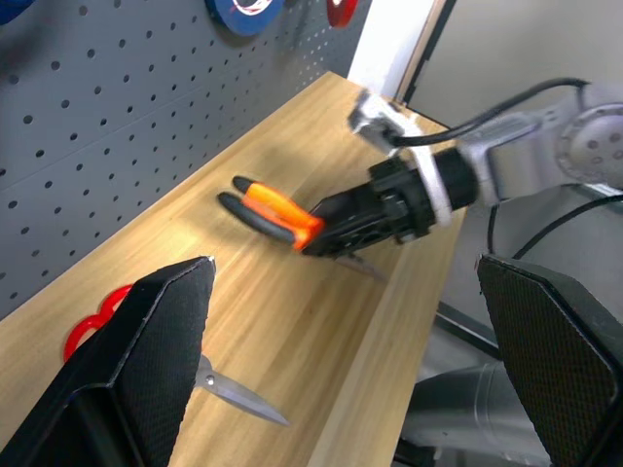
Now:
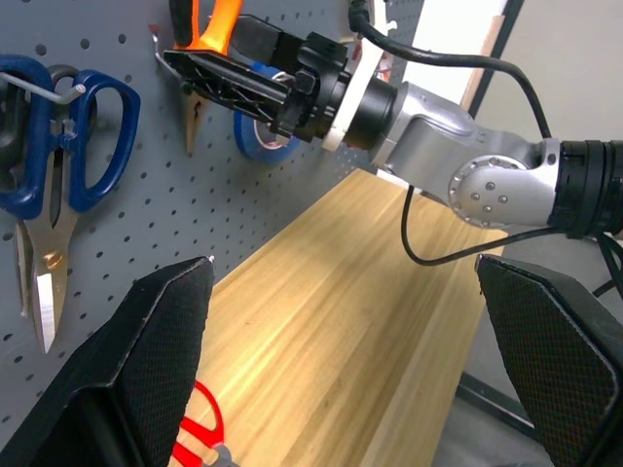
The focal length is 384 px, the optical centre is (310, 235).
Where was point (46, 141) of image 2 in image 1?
out of view
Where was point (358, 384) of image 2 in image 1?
[343, 289]
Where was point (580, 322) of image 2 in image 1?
on the gripper
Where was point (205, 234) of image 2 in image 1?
[165, 119]
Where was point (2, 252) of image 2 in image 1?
out of view
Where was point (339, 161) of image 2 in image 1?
[312, 57]
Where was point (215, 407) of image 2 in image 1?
hidden
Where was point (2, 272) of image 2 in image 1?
out of view
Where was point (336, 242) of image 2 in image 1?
[310, 146]
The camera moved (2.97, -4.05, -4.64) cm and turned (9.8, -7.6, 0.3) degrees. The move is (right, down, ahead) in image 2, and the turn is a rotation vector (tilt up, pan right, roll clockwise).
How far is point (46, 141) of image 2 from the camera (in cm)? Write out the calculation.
Match in image 1: out of view, so can't triangulate
Estimated depth: about 17.8 cm
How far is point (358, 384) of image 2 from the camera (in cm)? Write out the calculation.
Match in image 1: (343, 289)
Lens distortion: small
With the camera's turn undone = (343, 289) rotated by (-9.8, 7.6, -0.3) degrees = (398, 360)
Parallax in x = 398 - 358 = 40 px
Pixels from centre = 398 - 310 = 88 px
Depth = (focal length * move right - pixels from centre * move ahead) / parallax = (384 * 2.97 - 88 * (-4.64)) / 40 = (1140.48 - (-408.32)) / 40 = 1548.8 / 40 = 38.7 cm
